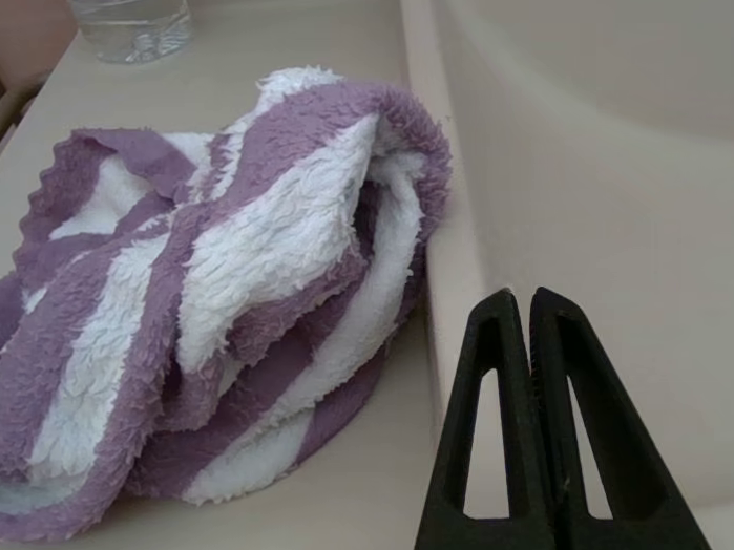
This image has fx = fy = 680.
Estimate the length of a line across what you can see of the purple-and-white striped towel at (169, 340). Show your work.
Physical size ≈ 14.2 cm
Opposite edges: (76, 533), (304, 67)
Size in pixels = √((304 − 76)² + (533 − 67)²) = 519 px
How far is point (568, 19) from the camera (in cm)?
37.9
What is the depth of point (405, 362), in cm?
24.8
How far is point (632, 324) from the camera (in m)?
0.307
